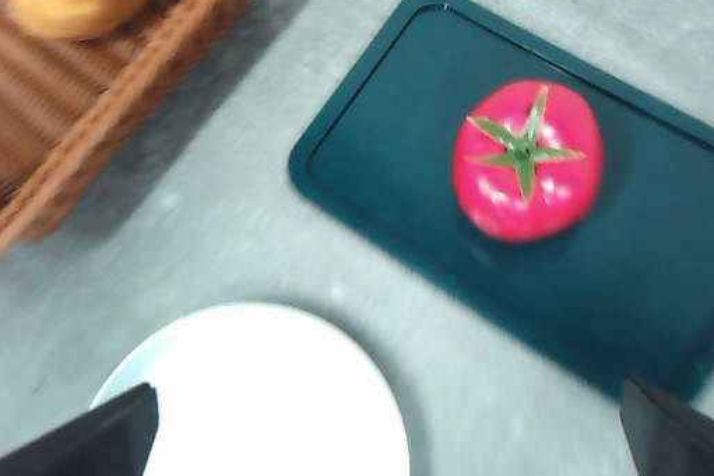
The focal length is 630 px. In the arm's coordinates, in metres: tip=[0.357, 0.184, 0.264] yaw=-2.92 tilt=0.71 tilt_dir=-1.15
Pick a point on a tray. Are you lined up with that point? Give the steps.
Tray: at (688, 279)
Going straight down, the gripper lands at: (460, 439)
Gap right in the picture ≈ 0.124 m
Gap up in the picture ≈ 0.083 m
Picture right, in the arm's axes = (cos(yaw), sin(yaw)) = (cos(-2.92), sin(-2.92)) = (-0.976, -0.220)
Picture up, in the arm's axes = (-sin(yaw), cos(yaw)) = (0.220, -0.976)
Move = gap right · picture right + gap up · picture up = 0.124 · (-0.976, -0.220) + 0.083 · (0.220, -0.976) = (-0.103, -0.108) m
Goal = tip + move = (0.357, 0.184) + (-0.103, -0.108) = (0.254, 0.076) m
Length of the move = √((-0.103)² + (-0.108)²) = 0.149 m
Lined up (within 0.02 m)? 0.149 ≥ 0.02, so no
